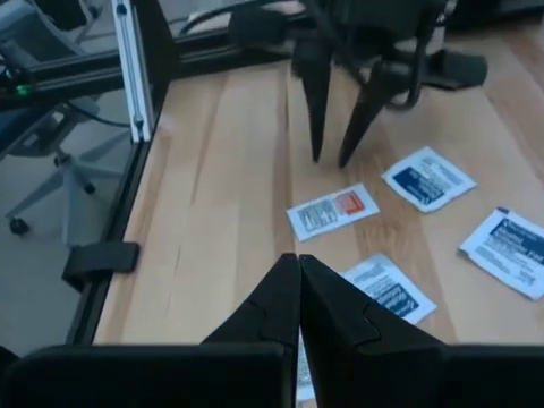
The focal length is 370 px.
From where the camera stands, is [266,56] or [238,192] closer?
[238,192]

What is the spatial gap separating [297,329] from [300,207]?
22.6 centimetres

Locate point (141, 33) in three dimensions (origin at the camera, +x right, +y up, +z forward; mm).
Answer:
(-140, 183, 390)

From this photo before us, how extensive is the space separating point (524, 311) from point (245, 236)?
182mm

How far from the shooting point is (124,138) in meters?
1.683

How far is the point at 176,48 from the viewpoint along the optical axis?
0.432m

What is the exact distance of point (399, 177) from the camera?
288 millimetres

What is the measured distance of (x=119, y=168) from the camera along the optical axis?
5.021ft

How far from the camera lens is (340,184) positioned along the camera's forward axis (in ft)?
0.972

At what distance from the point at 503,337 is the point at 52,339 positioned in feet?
4.412

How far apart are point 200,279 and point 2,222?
176.3cm

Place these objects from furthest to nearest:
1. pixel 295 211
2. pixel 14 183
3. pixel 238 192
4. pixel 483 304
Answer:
pixel 14 183 → pixel 238 192 → pixel 295 211 → pixel 483 304

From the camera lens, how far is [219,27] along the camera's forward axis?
18.20 inches

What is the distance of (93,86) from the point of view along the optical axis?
44.9cm

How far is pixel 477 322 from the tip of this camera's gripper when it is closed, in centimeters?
15.8

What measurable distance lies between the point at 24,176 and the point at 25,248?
50.6cm

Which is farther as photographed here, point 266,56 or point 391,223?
point 266,56

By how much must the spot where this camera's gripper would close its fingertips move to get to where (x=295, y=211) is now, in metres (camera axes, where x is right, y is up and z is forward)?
(0.010, 0.013, 0.178)

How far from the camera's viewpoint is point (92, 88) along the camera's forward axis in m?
0.451

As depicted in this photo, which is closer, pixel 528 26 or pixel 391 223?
pixel 391 223

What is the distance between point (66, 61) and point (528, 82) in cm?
53.7

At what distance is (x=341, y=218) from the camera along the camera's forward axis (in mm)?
275

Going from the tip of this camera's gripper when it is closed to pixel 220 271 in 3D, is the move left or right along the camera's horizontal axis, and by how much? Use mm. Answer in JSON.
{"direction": "left", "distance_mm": 45}

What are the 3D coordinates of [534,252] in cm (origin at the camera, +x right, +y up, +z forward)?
(16.3, -3.0, 23.1)

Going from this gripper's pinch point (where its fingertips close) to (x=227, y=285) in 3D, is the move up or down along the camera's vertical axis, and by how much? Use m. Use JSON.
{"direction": "down", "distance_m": 0.038}

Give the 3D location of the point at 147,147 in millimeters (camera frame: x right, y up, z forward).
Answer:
(-127, 57, 373)

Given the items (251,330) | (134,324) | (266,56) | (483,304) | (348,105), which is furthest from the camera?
(266,56)
